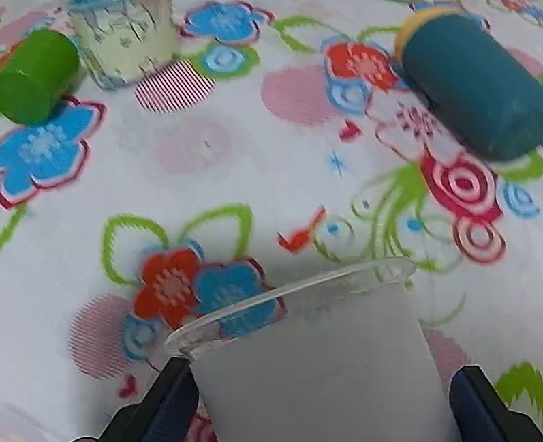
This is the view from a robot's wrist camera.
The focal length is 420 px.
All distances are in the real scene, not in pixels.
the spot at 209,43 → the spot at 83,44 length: 0.101 m.
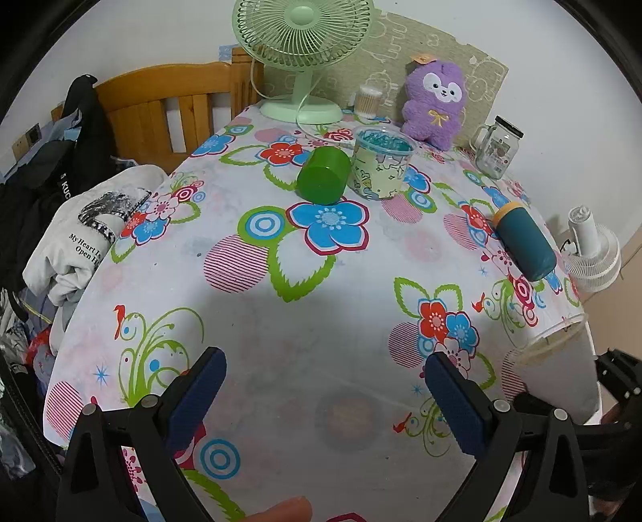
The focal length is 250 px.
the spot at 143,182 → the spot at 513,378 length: 0.703 m.
